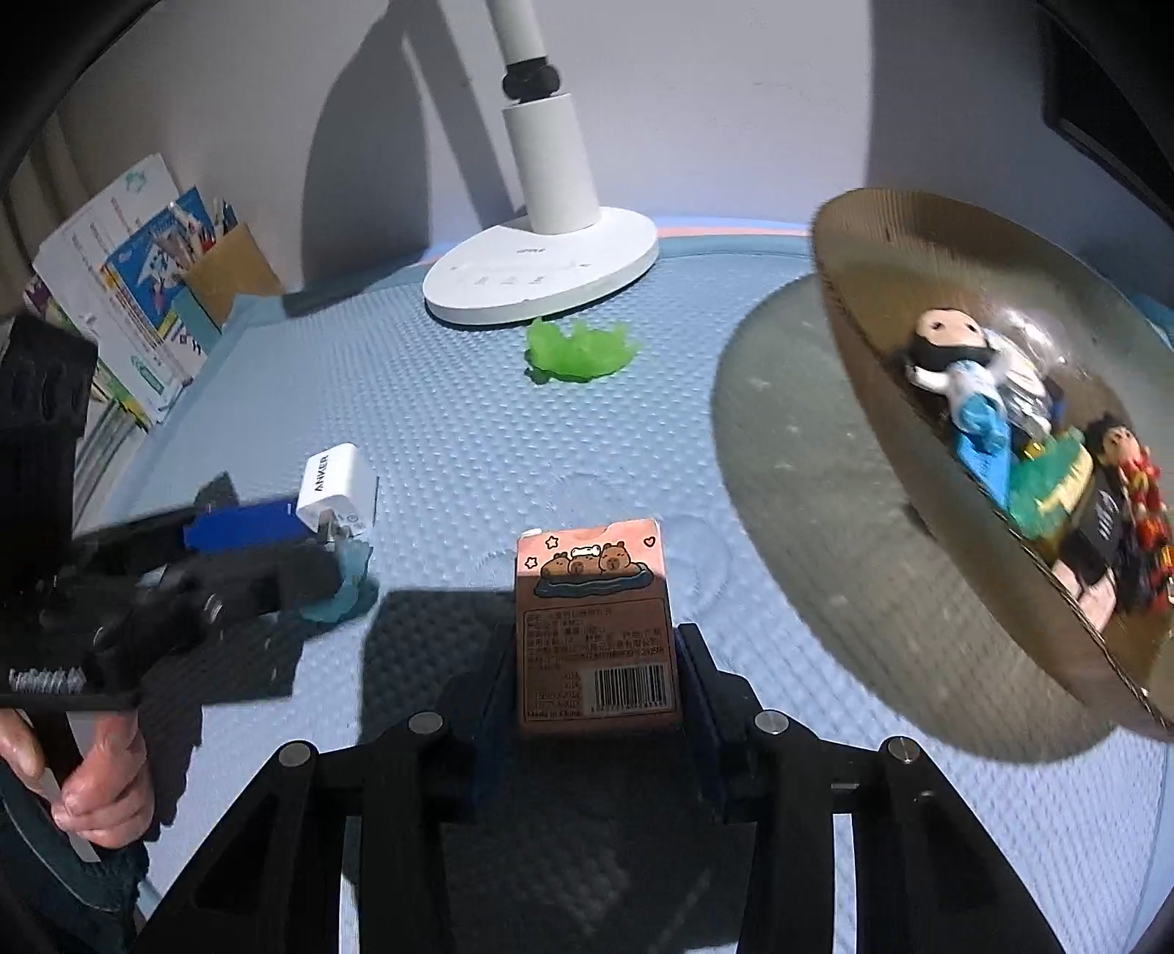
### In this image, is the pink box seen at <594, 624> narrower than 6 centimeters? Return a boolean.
True

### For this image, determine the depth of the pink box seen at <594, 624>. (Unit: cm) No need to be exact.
I'd estimate 11 centimeters.

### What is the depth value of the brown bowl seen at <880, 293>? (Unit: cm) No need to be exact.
Roughly 15 centimeters from the viewpoint.

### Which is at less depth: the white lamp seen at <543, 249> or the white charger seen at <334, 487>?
That would be the white charger.

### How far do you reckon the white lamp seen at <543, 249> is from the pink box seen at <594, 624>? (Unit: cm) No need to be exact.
Around 24 centimeters, point to point.

